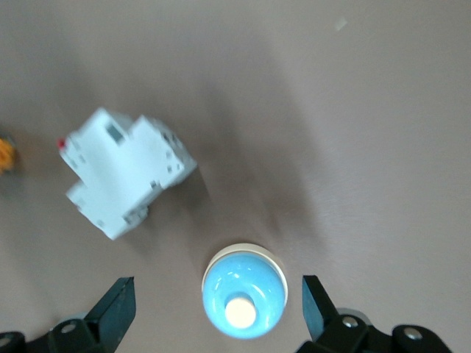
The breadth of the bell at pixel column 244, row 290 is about six centimetres.
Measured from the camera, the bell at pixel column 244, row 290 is nineteen centimetres away.
